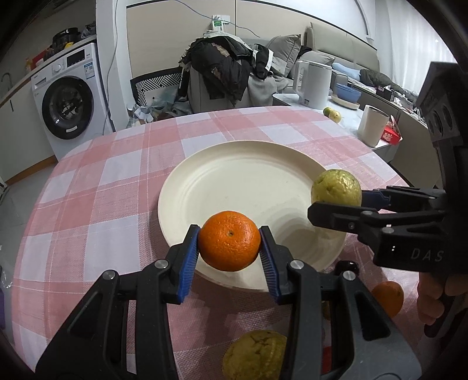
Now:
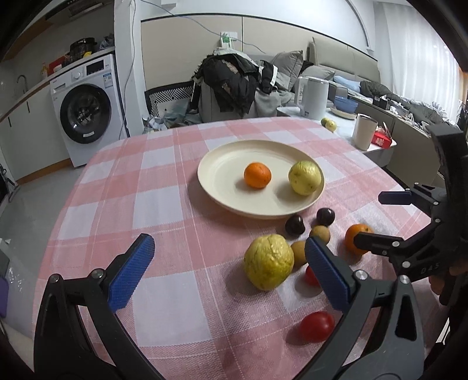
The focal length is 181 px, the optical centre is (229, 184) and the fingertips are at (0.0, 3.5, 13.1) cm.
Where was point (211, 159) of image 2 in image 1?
[183, 174]
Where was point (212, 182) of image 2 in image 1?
[182, 212]
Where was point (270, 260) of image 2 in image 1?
out of view
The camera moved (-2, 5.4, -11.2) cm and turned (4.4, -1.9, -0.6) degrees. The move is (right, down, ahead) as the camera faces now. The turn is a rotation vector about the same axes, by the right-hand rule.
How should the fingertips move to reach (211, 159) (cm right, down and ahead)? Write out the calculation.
Same point in image 1: (183, 174)
Lens distortion: small
Corrected for the turn = (183, 174) rotated by (-4.4, 1.9, 0.6) degrees = (189, 187)
Disparity in y = 187 - 159 = 28 px
Pixels from centre = 187 - 184 = 3 px
Depth = (focal length * move down - pixels from centre * move ahead) / disparity = (181 * 5.4 - 3 * (-11.2)) / 28 = (977.4 - (-33.6)) / 28 = 1011 / 28 = 36.1 cm
Right of the camera = (x - centre x) * depth / focal length = (211 - 229) * 36.1 / 181 = -3.6 cm
Down from the camera = (y - centre y) * depth / focal length = (159 - 184) * 36.1 / 181 = -5.0 cm
Offset = (right, down, depth) - fingertips = (-3.6, -5.0, 36.1) - (0.0, 3.5, 13.1) = (-3.6, -8.5, 23.0) cm
Is that point where the fingertips would close? no
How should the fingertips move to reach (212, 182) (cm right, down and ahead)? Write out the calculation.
Same point in image 1: (182, 212)
Lens distortion: small
Corrected for the turn = (182, 212) rotated by (-4.4, 1.9, 0.6) degrees = (187, 226)
Disparity in y = 226 - 182 = 44 px
Pixels from centre = 226 - 184 = 42 px
Depth = (focal length * move down - pixels from centre * move ahead) / disparity = (181 * 5.4 - 42 * (-11.2)) / 44 = (977.4 - (-470.4)) / 44 = 1447.8 / 44 = 32.9 cm
Right of the camera: about -3.1 cm
Down from the camera: about -0.2 cm
Offset = (right, down, depth) - fingertips = (-3.1, -0.2, 32.9) - (0.0, 3.5, 13.1) = (-3.1, -3.7, 19.8) cm
Is that point where the fingertips would close? no
